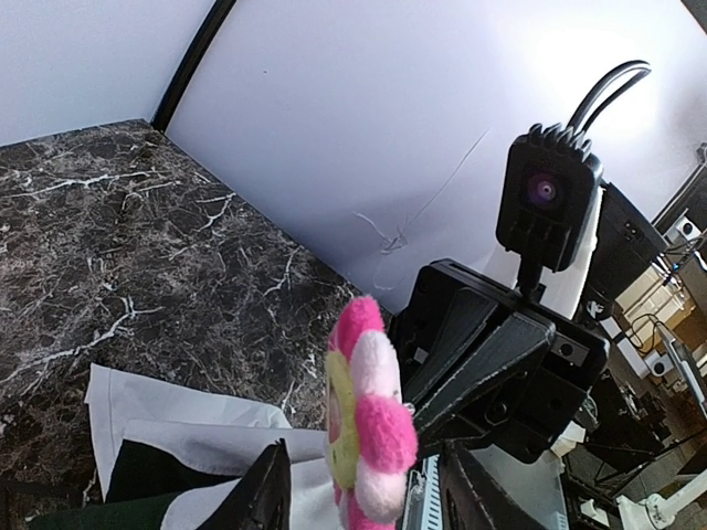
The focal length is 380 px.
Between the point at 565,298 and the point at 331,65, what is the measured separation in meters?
0.664

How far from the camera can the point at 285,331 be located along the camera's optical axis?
550mm

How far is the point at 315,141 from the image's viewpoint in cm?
74.2

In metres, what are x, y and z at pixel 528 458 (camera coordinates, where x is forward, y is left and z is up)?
(0.152, -0.087, -0.094)

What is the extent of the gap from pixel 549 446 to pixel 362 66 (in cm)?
69.4

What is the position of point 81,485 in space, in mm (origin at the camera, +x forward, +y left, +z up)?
(230, 229, -191)

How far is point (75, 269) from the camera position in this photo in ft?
1.248

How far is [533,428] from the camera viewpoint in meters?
0.153

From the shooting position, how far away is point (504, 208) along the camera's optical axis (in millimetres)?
144

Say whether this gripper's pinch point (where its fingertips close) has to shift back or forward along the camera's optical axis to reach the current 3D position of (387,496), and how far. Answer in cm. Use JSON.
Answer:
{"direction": "back", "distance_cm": 2.2}

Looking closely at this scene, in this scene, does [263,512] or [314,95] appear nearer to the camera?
[263,512]

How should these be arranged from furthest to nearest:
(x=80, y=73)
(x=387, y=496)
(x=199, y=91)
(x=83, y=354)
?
1. (x=199, y=91)
2. (x=80, y=73)
3. (x=83, y=354)
4. (x=387, y=496)

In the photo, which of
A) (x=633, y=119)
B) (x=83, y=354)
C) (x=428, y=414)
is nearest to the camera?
(x=428, y=414)

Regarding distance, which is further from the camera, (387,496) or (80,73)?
(80,73)

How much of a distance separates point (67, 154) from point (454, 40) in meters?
0.710

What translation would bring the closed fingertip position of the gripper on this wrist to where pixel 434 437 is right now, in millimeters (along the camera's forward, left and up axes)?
(37, -30, -11)

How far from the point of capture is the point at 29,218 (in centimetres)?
37.1

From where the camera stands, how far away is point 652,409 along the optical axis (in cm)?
278.3

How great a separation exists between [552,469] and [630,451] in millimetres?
3041

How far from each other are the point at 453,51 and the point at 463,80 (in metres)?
0.058

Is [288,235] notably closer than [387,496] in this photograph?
No

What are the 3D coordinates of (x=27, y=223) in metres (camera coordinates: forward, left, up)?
(0.364, 0.412, 0.050)

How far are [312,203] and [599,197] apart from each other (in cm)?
69.3

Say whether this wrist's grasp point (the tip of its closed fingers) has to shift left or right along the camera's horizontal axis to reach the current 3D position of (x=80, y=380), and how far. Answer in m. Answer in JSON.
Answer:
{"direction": "left", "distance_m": 0.268}

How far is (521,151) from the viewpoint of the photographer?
0.417 feet

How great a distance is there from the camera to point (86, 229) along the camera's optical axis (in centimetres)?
43.2

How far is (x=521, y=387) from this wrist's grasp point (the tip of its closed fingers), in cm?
9.7
